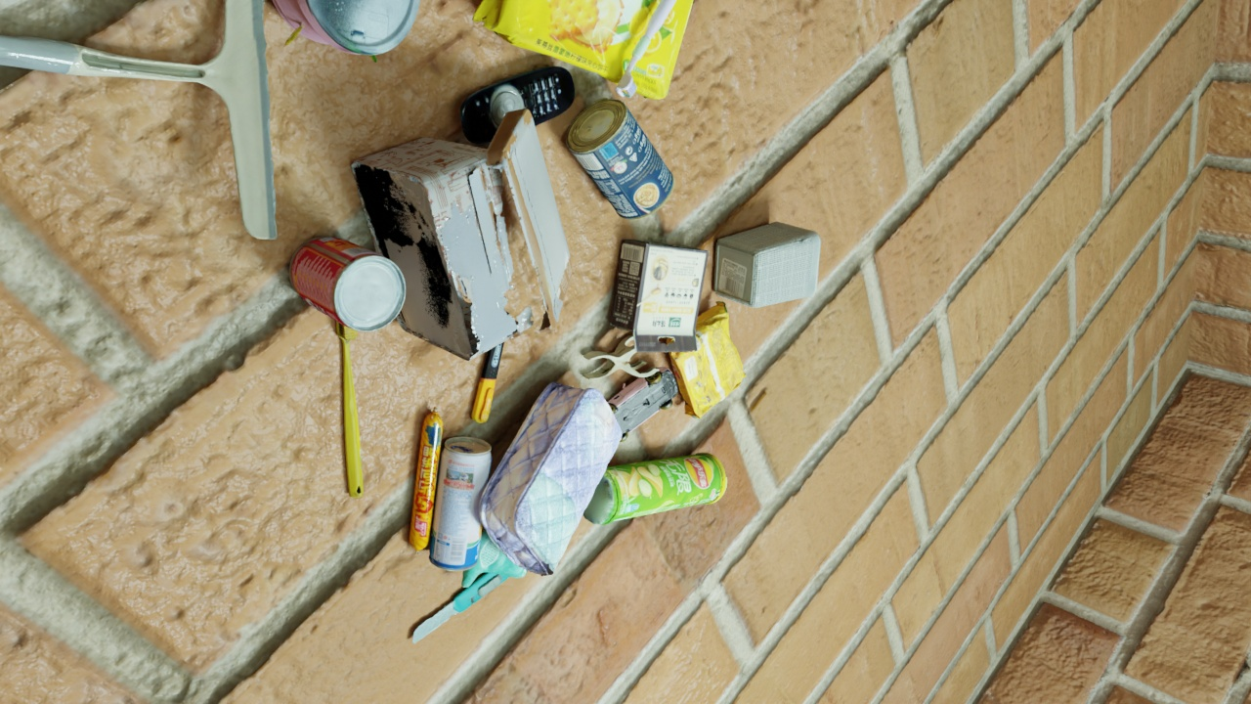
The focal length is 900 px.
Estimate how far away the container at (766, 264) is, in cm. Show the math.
Opposite edges: (714, 264), (818, 264)
Real span ≈ 13.7 cm
Apparent span = 818 − 714 = 104 px
Distance = focal length × real span / apparent span = 900 × 13.7 / 104 = 118.6 cm
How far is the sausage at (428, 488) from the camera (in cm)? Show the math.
Opposite edges: (434, 411), (417, 550)
Real span ≈ 14.6 cm
Apparent span = √((434 − 417)² + (550 − 411)²) = 140 px
Distance = focal length × real span / apparent span = 900 × 14.6 / 140 = 93.9 cm
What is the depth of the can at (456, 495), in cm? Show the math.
Opposite edges: (469, 436), (450, 570)
Real span ≈ 14.4 cm
Apparent span = √((469 − 450)² + (570 − 436)²) = 135 px
Distance = focal length × real span / apparent span = 900 × 14.4 / 135 = 96.0 cm
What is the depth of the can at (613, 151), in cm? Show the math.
Opposite edges: (583, 109), (658, 208)
Real span ≈ 13.2 cm
Apparent span = √((658 − 583)² + (208 − 109)²) = 124 px
Distance = focal length × real span / apparent span = 900 × 13.2 / 124 = 95.8 cm
